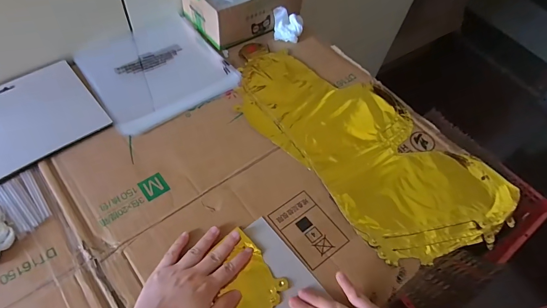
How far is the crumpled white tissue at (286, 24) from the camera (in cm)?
57.5
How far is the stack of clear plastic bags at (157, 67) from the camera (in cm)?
54.2
